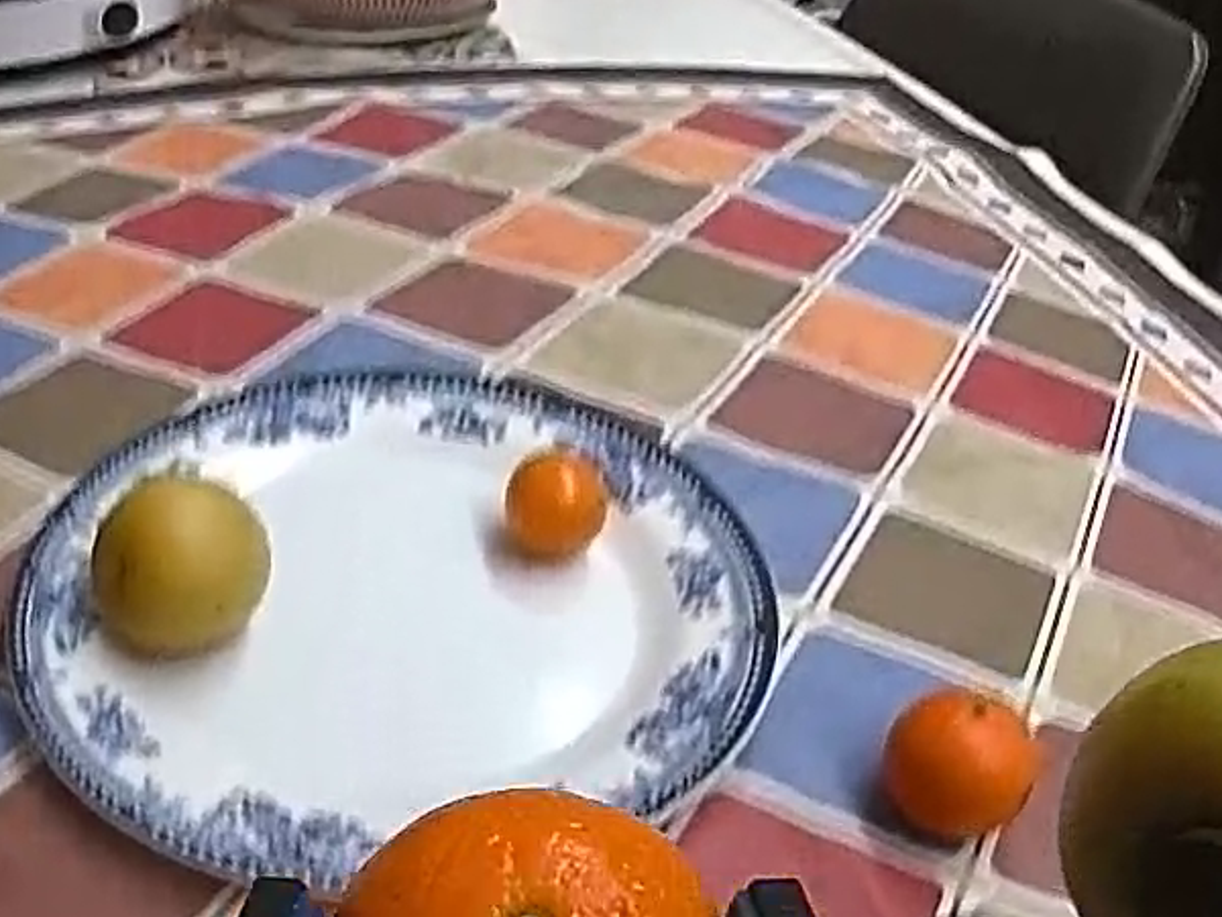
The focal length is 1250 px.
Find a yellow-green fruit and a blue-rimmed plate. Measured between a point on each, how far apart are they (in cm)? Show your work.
Yellow-green fruit: pixel (180, 563), depth ≈ 31.6 cm
Blue-rimmed plate: pixel (703, 718), depth ≈ 32.1 cm
Gap in the image plane ≈ 14.1 cm
Depth gap = 32.1 - 31.6 = 0.5 cm
Distance = √(gap in the image plane² + depth gap²) = √(14.1² + 0.5²) = 14.1 cm
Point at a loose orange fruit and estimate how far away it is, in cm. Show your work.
Position in the image: (962, 763)
Edge pixels: (935, 844), (986, 691)
Apparent size = √((986 - 935)² + (844 - 691)²) = 161 px
Physical size ≈ 4.1 cm
Distance = focal length · physical size / apparent size = 1250 · 4.1 / 161 = 31.8 cm
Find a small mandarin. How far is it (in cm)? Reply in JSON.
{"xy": [554, 504], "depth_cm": 36.9}
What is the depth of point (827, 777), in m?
0.324
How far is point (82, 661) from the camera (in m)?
0.324
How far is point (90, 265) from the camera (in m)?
0.523
